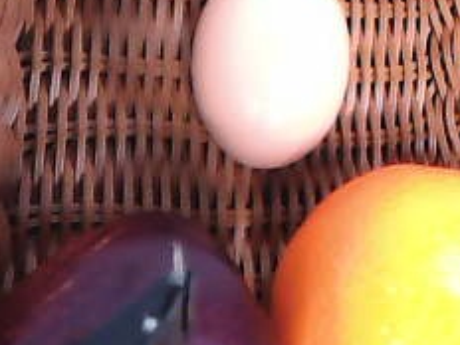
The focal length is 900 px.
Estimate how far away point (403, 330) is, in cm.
20.7
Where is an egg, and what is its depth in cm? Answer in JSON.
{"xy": [274, 40], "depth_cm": 23.9}
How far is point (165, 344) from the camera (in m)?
0.107
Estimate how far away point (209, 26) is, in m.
0.244
